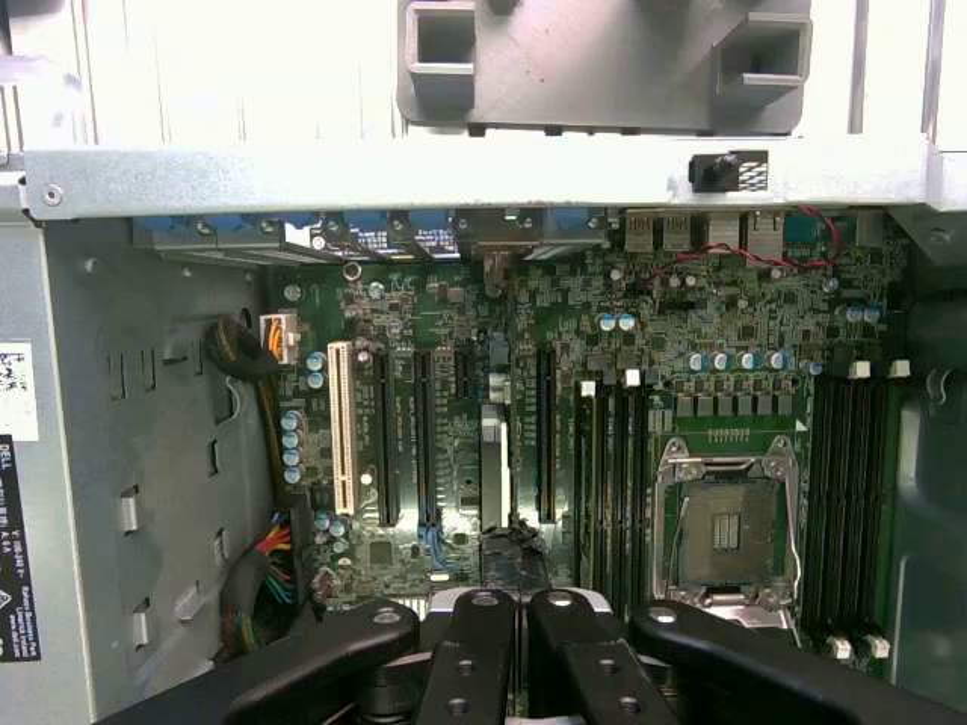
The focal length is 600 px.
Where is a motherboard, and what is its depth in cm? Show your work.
Position in the image: (602, 411)
Endpoints: (282, 426), (887, 437)
Size in pixels = sqrt((887 - 282)^2 + (437 - 426)^2) = 605 px
Real size ≈ 31.0 cm
Distance = focal length * real size / size in pixels = 600 * 31.0 / 605 = 30.7 cm
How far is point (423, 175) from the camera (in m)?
0.14
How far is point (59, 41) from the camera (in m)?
0.30
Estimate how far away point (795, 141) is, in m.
0.14
